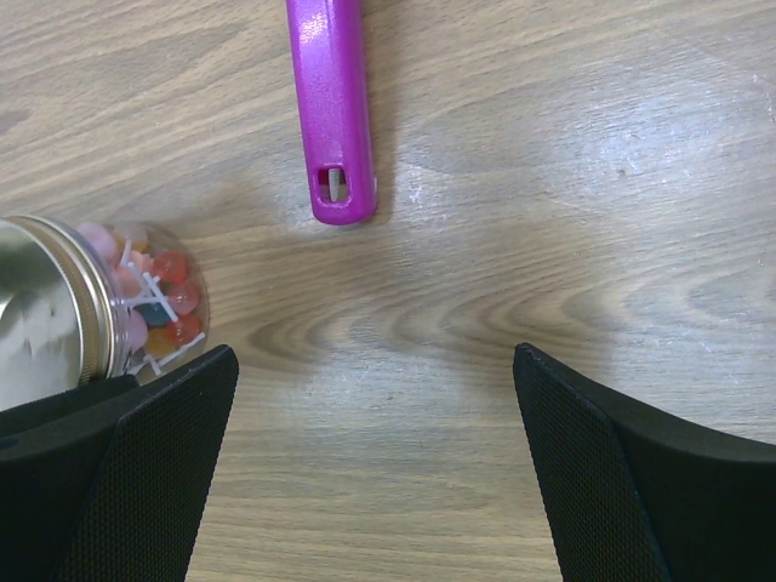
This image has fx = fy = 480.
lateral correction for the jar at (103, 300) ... left
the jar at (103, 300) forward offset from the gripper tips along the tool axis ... 0.027 metres
